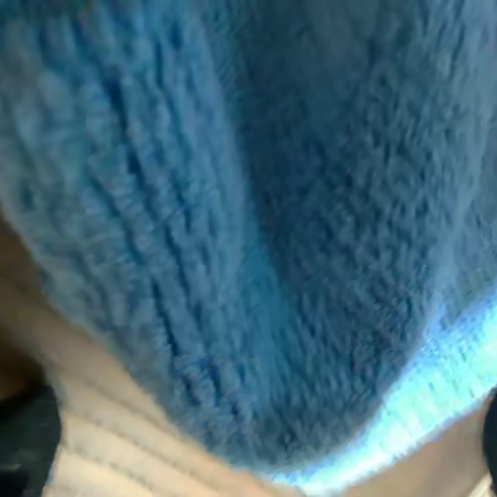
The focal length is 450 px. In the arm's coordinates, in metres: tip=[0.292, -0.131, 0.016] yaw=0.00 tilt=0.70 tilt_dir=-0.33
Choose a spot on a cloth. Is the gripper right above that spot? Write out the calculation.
Cloth: pixel (343, 195)
Where the gripper would land: (191, 328)
Offset right in the image ≈ 0.018 m
Offset up in the image ≈ 0.045 m
Image right, in the arm's axes = (cos(yaw), sin(yaw)) = (cos(0.00), sin(0.00)) = (1.000, 0.000)
Image up, in the arm's axes = (-sin(yaw), cos(yaw)) = (0.000, 1.000)
Move = offset right × image right + offset up × image up = 0.018 × (1.000, 0.000) + 0.045 × (0.000, 1.000) = (0.018, 0.045) m
New position = tip + move = (0.292, -0.131) + (0.018, 0.045) = (0.310, -0.086) m
Length of the move = √(0.018² + 0.045²) = 0.048 m
Lined up (within 0.02 m)? 0.048 ≥ 0.02, so no
